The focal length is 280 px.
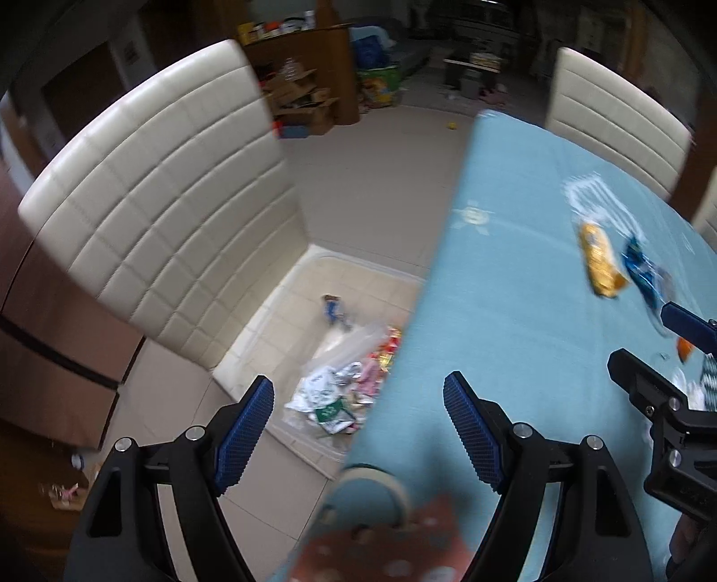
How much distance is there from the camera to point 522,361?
0.594 ft

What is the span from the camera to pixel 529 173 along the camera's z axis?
0.944ft

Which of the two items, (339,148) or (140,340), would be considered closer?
(140,340)

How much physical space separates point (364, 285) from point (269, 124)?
0.323 meters

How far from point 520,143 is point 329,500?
0.515 meters

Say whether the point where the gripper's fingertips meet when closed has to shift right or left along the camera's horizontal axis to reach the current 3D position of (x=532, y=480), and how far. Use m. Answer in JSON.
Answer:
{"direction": "right", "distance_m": 0.045}

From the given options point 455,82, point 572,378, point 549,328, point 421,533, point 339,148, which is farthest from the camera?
point 455,82

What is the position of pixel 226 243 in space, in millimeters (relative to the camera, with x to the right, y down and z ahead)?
(-229, -105, 430)

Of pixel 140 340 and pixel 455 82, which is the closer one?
pixel 140 340

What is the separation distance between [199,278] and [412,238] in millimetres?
1016

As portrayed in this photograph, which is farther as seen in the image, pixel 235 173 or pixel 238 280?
pixel 238 280

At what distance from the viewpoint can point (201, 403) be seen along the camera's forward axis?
94.4 cm

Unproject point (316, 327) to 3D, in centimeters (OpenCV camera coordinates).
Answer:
(-8.5, 4.5, 54.5)

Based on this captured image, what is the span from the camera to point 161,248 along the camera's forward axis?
1.041 ft

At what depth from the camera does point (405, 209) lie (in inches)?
52.60

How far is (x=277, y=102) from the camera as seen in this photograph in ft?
5.277

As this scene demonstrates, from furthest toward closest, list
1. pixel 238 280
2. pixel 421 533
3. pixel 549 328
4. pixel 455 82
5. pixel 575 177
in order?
pixel 455 82 > pixel 238 280 > pixel 575 177 > pixel 549 328 > pixel 421 533

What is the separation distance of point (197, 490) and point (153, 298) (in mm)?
392

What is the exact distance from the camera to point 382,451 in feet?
0.538

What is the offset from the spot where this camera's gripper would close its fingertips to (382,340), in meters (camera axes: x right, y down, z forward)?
(0.043, 0.029, 0.355)

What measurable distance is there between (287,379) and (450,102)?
287.0cm

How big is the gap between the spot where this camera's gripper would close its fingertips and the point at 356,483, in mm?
89

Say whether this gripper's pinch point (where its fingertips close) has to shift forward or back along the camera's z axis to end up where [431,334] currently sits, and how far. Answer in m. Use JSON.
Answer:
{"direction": "forward", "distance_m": 0.071}

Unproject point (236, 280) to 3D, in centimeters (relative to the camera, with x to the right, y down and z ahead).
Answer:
(-23.5, -4.5, 49.1)

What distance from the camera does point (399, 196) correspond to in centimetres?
138.6

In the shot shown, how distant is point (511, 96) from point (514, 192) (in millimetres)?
3631

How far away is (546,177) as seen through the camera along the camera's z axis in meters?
0.285
